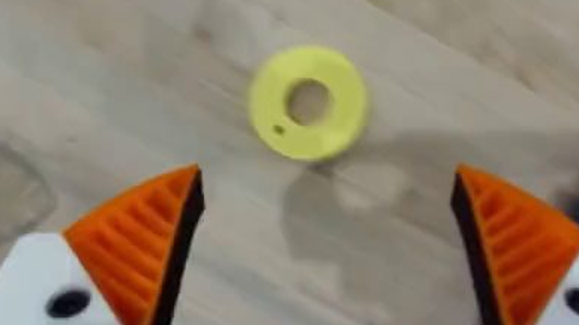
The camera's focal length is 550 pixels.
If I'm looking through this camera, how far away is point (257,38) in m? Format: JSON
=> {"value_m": 0.437}
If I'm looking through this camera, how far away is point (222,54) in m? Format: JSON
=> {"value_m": 0.440}
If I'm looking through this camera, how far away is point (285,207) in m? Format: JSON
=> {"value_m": 0.441}
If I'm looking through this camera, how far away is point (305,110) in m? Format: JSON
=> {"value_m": 0.433}
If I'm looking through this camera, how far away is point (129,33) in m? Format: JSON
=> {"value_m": 0.447}
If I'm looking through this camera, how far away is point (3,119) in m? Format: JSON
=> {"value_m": 0.460}
